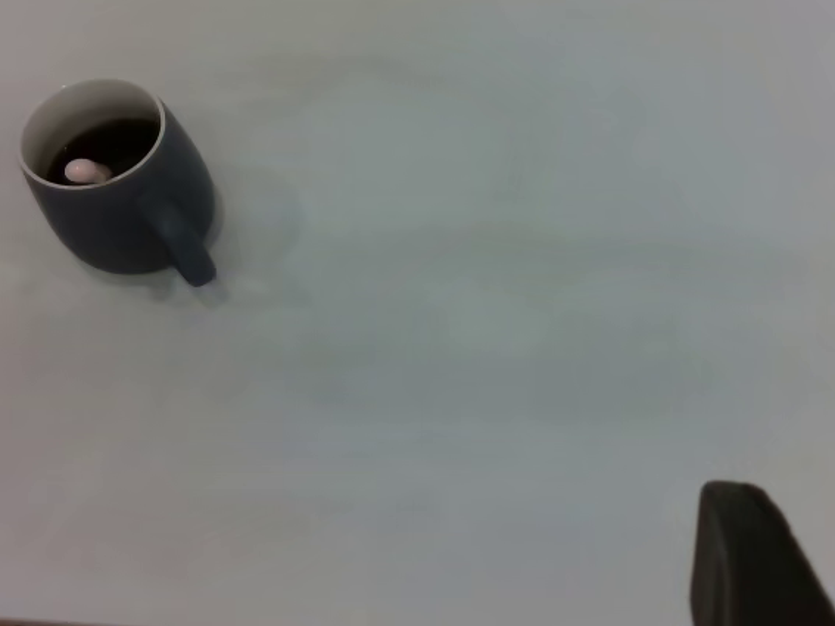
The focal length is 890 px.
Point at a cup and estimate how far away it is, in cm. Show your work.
Pixel: (142, 221)
Edge pixels: (67, 87), (167, 266)
Apparent span = √((167 − 67)² + (266 − 87)²) = 205 px
Real span ≈ 11.5 cm
Distance from the camera = focal length × real span / apparent span = 890 × 11.5 / 205 = 49.9 cm
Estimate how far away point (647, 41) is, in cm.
65.0
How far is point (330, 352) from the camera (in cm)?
52.5
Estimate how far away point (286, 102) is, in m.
0.618
